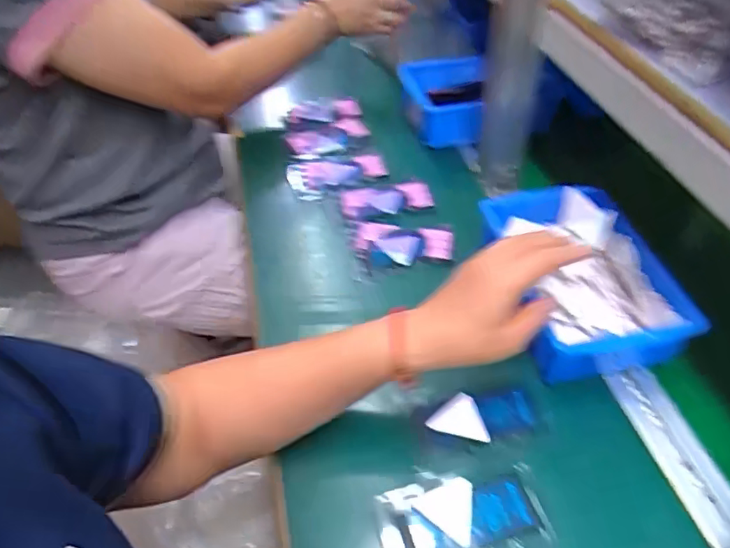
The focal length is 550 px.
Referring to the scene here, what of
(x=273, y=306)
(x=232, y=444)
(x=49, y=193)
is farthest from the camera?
(x=49, y=193)

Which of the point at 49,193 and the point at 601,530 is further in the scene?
the point at 49,193

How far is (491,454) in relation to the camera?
0.437 m

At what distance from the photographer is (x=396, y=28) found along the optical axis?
923 millimetres

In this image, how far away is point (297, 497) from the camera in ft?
1.430

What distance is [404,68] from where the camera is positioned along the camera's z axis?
2.507 feet

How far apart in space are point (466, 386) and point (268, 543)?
369 millimetres

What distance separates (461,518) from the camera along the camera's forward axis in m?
0.407

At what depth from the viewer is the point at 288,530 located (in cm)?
42.2

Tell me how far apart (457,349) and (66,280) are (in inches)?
26.91

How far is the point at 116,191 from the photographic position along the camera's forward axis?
2.477ft

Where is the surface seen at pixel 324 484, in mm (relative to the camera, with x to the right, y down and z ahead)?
(-32, 167, 438)

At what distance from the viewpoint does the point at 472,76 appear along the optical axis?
2.582 ft

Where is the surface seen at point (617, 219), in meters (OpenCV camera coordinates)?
(0.258, -0.055, 0.548)

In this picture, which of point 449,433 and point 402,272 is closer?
point 449,433

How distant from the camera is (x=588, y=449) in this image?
1.472 feet

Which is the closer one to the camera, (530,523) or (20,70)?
(530,523)

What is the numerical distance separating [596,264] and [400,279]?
197 mm

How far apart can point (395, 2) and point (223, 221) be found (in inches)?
17.36

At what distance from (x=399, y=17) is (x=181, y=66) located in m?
0.399

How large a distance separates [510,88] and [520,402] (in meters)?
0.394

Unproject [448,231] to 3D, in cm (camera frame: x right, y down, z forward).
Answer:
(9.3, -4.7, 60.9)

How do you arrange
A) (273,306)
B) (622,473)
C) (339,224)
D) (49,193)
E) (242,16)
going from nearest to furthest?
(622,473), (273,306), (339,224), (49,193), (242,16)
